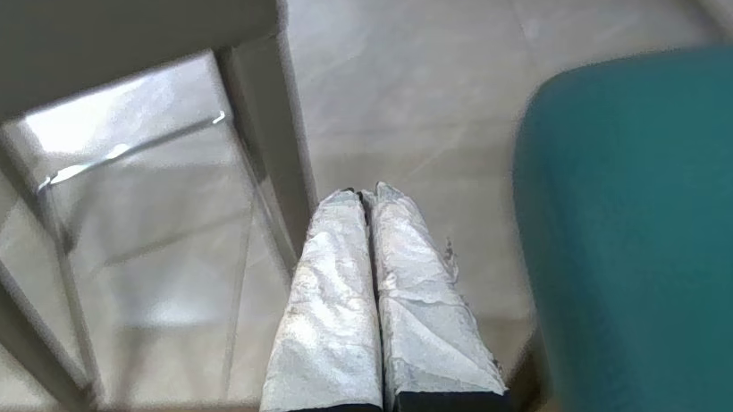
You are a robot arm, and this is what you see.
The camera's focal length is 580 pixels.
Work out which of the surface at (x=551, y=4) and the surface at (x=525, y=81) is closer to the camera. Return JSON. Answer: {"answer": "surface at (x=525, y=81)"}
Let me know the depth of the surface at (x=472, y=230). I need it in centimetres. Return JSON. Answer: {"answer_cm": 106.0}
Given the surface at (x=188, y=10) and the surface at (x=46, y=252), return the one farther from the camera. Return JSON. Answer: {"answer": "surface at (x=46, y=252)"}
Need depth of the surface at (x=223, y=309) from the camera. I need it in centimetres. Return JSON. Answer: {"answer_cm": 94.6}
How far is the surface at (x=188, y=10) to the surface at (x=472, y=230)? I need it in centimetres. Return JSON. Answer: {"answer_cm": 71.5}
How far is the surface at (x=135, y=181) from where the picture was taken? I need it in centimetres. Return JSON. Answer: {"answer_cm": 117.3}
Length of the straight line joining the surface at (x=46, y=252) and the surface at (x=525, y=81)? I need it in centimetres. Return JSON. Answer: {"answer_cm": 107.9}
